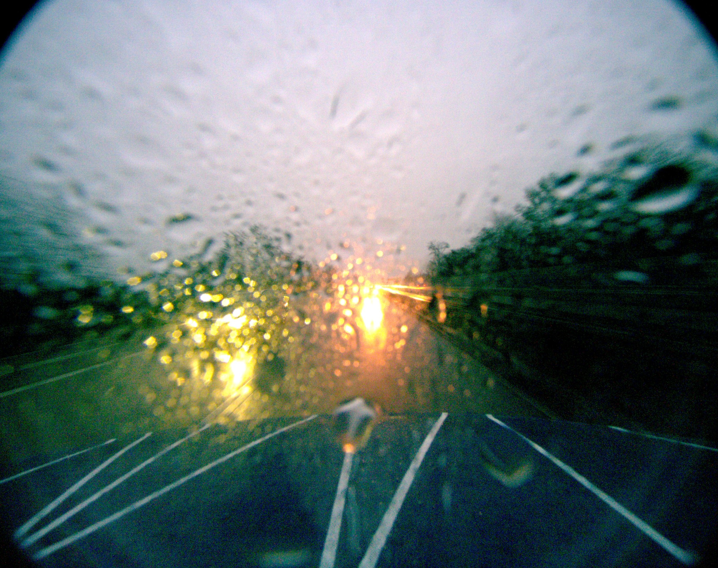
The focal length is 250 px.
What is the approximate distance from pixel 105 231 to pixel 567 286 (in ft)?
107

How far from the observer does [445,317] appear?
35.1 ft

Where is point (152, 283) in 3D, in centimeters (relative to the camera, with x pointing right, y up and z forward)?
(-1297, 22, 1574)

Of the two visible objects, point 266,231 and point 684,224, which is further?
point 266,231

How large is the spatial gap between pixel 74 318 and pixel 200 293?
14641 millimetres

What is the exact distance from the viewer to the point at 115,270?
1395 centimetres

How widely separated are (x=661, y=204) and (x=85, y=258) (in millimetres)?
37054

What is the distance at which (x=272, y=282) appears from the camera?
33.5m

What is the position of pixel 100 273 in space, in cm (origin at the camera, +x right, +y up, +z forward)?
(-1435, 71, 1393)

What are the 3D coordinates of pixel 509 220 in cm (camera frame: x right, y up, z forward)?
(2171, 969, 3661)

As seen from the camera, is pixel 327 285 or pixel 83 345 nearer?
pixel 83 345

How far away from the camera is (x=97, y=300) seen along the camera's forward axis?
11.8m

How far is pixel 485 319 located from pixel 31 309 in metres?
16.9

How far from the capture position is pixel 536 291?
1084 inches

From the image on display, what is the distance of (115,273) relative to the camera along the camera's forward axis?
1417 cm

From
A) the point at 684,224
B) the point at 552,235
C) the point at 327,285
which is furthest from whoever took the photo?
the point at 327,285

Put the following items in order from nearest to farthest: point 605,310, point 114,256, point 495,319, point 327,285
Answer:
1. point 605,310
2. point 495,319
3. point 114,256
4. point 327,285

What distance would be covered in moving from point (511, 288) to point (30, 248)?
41402 millimetres

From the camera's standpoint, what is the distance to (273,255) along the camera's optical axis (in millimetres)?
31427

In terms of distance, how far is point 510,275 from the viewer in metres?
33.8

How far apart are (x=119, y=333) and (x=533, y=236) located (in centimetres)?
3988

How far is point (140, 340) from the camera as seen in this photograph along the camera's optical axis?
8.80 meters

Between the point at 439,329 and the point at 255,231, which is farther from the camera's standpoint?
the point at 255,231
